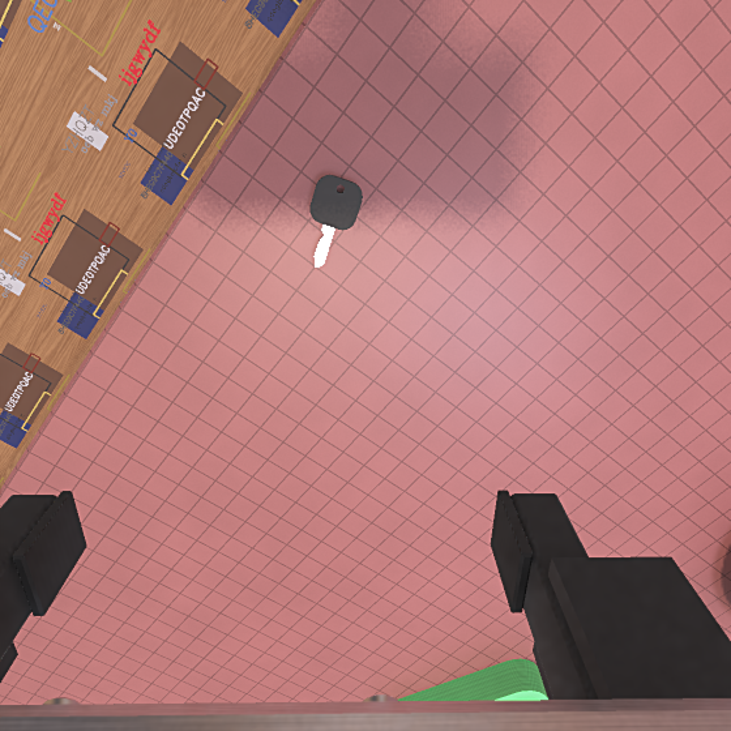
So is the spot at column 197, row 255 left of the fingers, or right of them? left
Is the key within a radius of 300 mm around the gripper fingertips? yes
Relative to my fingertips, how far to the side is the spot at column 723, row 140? right: 192 mm
